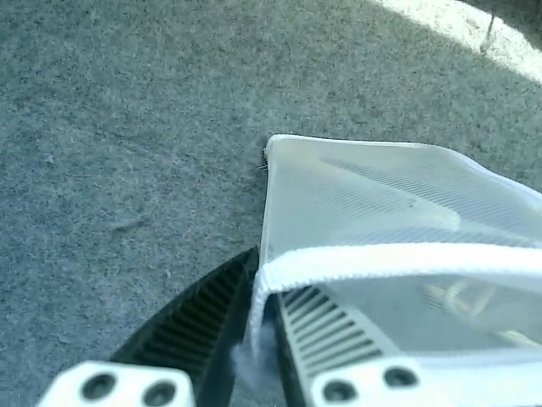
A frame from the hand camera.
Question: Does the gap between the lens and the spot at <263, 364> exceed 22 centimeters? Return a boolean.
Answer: false

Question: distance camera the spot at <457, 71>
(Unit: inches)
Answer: 12.0 inches

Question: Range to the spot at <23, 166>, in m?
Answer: 0.283 meters

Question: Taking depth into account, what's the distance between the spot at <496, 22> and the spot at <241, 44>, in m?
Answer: 0.207 meters

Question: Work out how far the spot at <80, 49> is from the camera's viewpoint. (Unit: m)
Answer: 0.287 meters

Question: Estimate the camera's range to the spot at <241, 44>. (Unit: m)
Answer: 0.295 meters

